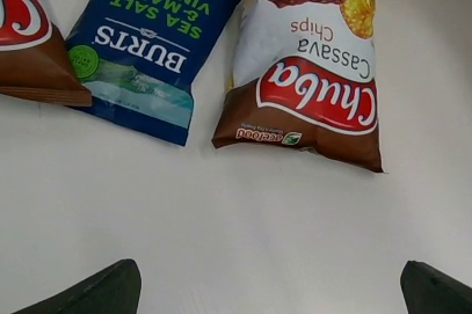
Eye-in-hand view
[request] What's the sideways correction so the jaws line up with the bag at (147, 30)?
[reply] 4.7 in to the left
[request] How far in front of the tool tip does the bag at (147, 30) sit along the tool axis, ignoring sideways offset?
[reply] 11.9 in
